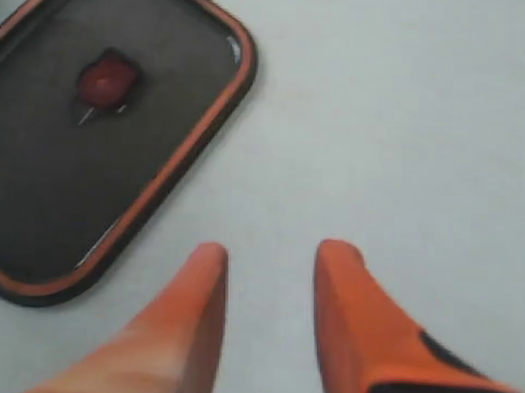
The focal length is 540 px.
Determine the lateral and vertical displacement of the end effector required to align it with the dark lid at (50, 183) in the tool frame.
13.4 centimetres left / 6.8 centimetres down
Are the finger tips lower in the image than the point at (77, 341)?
no
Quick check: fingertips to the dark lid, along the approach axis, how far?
19.7 centimetres
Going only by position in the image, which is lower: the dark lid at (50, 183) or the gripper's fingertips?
the gripper's fingertips
